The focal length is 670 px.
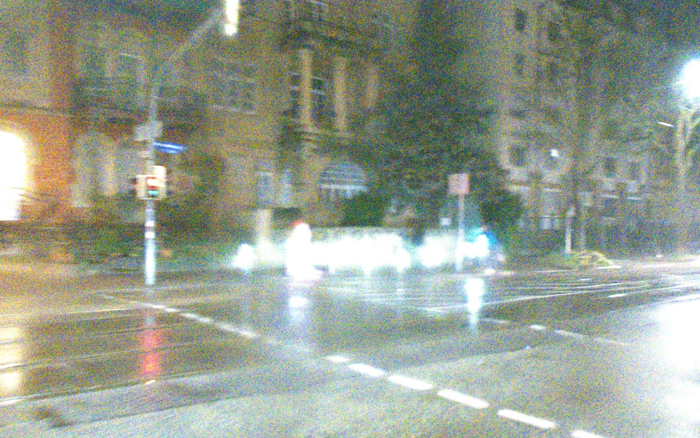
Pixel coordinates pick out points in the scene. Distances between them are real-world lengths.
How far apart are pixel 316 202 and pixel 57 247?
11.1 meters

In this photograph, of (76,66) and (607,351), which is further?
(76,66)

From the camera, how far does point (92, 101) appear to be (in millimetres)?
25317

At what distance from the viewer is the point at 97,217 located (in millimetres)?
23030

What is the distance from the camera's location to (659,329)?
9963 millimetres

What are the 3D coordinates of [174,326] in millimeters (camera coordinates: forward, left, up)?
(9961, 2616, -1522)

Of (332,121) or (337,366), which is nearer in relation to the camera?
(337,366)

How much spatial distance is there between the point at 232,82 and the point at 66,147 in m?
7.87

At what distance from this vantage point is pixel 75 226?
2491 centimetres

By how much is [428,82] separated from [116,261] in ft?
49.0

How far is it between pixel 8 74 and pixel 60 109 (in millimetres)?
1965

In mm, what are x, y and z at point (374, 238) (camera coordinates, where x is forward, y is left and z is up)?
(26681, -965, -751)

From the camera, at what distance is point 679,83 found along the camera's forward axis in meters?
38.9

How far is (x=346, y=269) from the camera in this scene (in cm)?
2209

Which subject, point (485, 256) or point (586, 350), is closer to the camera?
point (586, 350)

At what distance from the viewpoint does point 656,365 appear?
7.46 meters

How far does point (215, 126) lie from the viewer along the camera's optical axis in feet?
94.3

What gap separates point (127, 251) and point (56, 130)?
5.59m

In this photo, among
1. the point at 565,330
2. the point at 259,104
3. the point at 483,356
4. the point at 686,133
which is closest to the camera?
the point at 483,356

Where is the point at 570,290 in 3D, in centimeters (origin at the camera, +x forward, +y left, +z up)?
(1576, -527, -161)

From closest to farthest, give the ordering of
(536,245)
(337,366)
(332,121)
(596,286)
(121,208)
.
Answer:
(337,366) → (596,286) → (121,208) → (332,121) → (536,245)

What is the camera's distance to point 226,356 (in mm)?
7514

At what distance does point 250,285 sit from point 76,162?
9799mm
